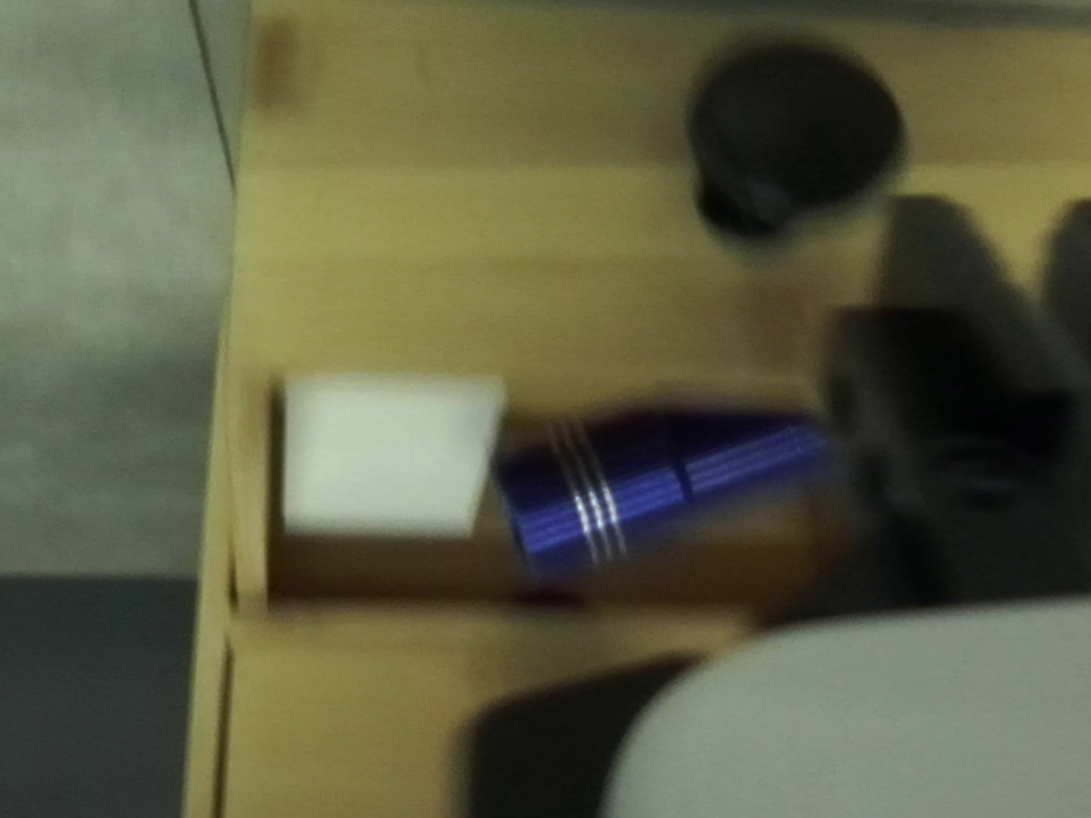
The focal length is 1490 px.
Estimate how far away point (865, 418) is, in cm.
13.9
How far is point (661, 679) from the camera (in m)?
0.102
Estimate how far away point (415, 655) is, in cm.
31.7
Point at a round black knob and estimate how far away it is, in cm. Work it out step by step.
Location: (794, 134)
Edges: (694, 179), (881, 79)
Size in the image = √((881 − 694)² + (179 − 79)²) = 212 px
Physical size ≈ 3.3 cm
Distance = focal length × physical size / size in the image = 1490 × 3.3 / 212 = 23.2 cm
